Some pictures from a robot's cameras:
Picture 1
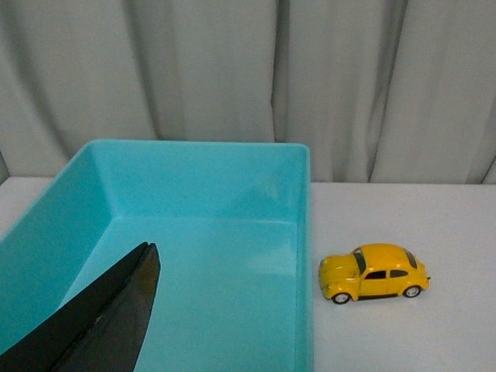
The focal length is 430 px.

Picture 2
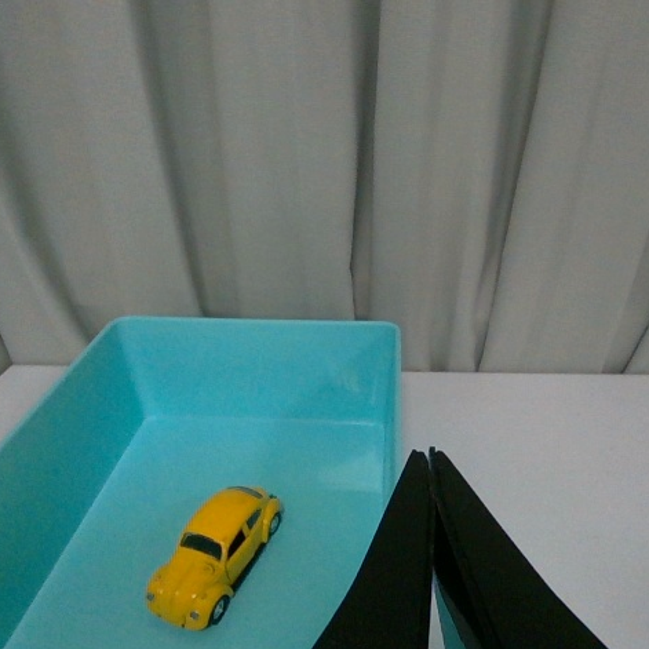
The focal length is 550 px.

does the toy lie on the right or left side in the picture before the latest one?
right

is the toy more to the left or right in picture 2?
left

